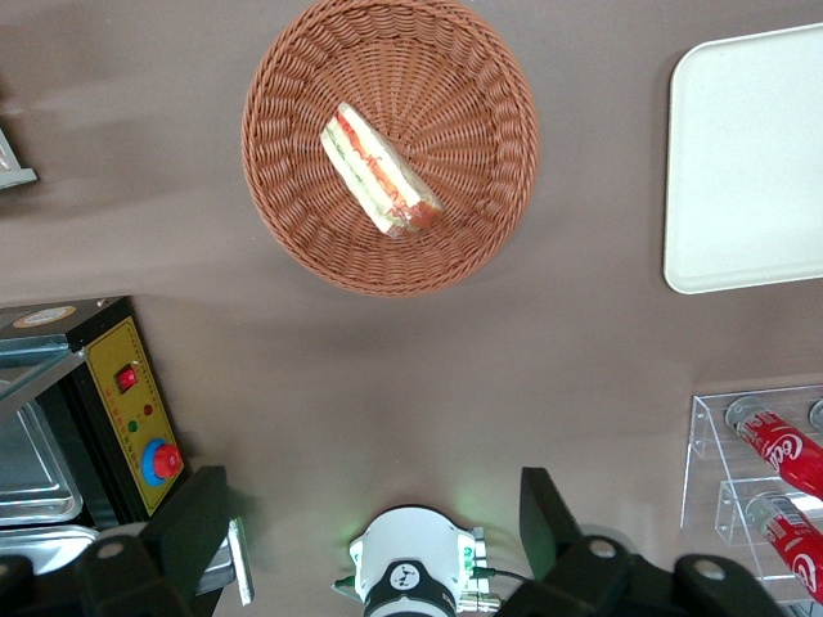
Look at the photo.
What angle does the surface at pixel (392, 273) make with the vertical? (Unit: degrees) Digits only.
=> 36
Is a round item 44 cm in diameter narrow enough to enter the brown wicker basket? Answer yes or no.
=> No
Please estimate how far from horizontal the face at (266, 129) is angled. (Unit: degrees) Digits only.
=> 62
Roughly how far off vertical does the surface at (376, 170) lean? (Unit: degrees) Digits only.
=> 48
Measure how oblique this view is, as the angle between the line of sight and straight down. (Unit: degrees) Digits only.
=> 22
